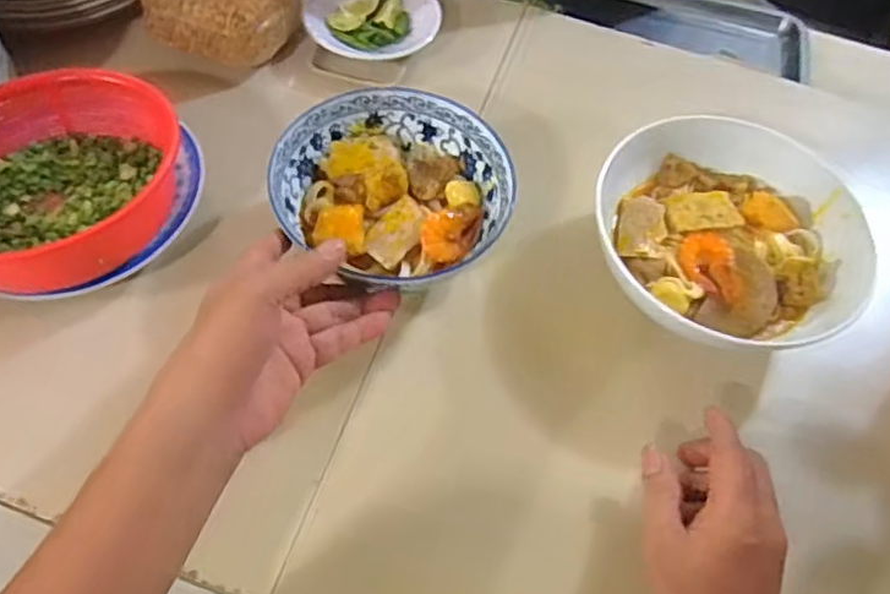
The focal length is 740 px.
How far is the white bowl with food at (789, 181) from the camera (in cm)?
56.3
